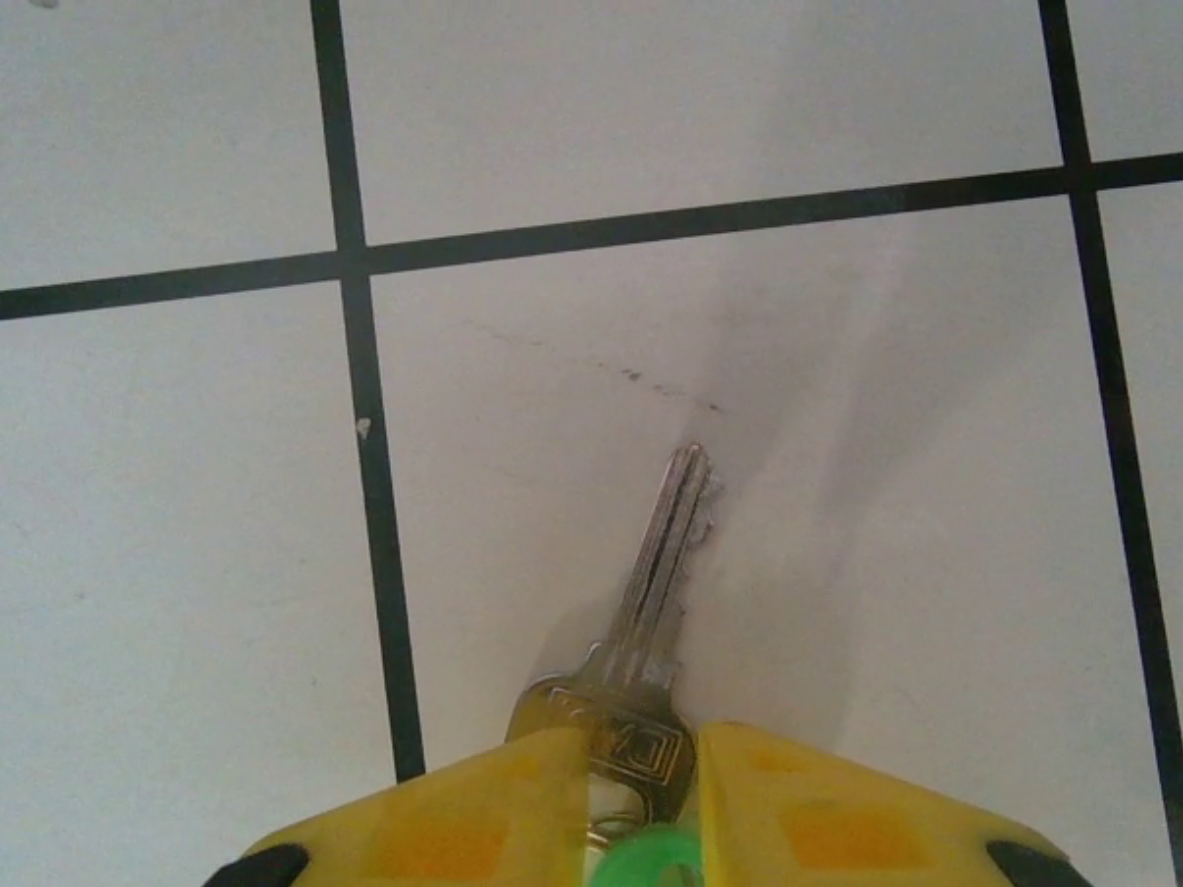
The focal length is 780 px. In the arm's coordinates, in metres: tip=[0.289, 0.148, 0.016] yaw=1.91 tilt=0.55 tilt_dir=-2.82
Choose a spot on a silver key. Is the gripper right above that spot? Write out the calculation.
Silver key: pixel (664, 570)
Where the gripper would land: (643, 753)
Error right in the picture: about 0.003 m
Error up in the picture: about 0.023 m
Picture right, in the arm's axes = (cos(yaw), sin(yaw)) = (cos(1.91), sin(1.91)) = (-0.333, 0.943)
Picture up, in the arm's axes = (-sin(yaw), cos(yaw)) = (-0.943, -0.333)
Move = error right * picture right + error up * picture up = 0.003 * (-0.333, 0.943) + 0.023 * (-0.943, -0.333) = (-0.023, -0.005) m
Goal = tip + move = (0.289, 0.148) + (-0.023, -0.005) = (0.266, 0.143) m
Distance to move = sqrt((-0.023)^2 + (-0.005)^2) = 0.024 m
Lined up (within 0.02 m)? 0.024 >= 0.02, so no
